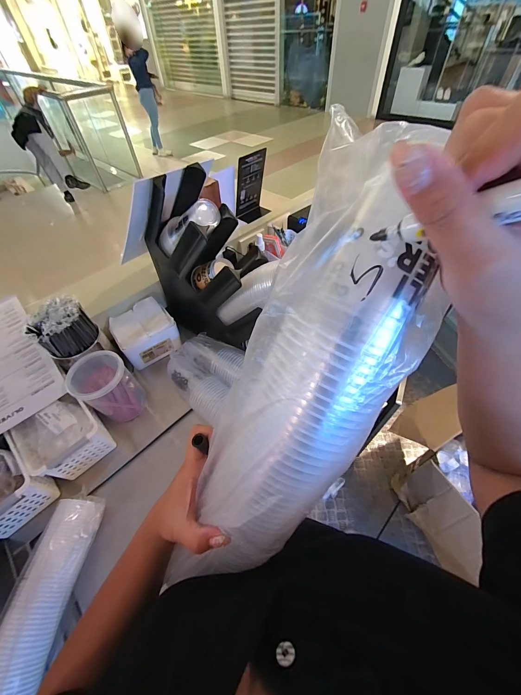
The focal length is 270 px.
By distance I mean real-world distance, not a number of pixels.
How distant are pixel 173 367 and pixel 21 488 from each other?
36.0cm

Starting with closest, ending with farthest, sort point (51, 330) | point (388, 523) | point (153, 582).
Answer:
1. point (153, 582)
2. point (51, 330)
3. point (388, 523)

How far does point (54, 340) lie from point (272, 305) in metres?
0.564

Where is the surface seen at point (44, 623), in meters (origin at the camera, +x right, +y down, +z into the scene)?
(-0.328, 0.419, 0.403)

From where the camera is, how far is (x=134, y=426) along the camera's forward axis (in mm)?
700

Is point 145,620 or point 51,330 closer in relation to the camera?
point 145,620

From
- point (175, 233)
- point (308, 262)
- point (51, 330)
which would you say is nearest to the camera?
point (308, 262)

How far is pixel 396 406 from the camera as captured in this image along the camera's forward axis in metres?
0.910

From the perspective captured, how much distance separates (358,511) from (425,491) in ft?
1.709

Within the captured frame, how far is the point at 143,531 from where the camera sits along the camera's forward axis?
0.286m

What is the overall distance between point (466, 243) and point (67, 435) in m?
0.695

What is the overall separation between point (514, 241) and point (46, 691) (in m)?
0.514

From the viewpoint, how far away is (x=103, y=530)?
534 millimetres

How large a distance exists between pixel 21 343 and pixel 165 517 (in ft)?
2.090

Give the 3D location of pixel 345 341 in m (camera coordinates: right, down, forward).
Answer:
(0.056, -0.004, 0.177)

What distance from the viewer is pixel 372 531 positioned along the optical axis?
46.64 inches

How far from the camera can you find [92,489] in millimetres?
588

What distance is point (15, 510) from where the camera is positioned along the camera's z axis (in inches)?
19.61

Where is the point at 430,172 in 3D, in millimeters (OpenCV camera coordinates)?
(62, -64, 97)

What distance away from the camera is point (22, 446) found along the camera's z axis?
524mm

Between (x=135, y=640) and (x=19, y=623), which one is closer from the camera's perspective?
(x=135, y=640)

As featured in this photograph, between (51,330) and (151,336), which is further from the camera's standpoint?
(151,336)

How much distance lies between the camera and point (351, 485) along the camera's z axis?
1.341m
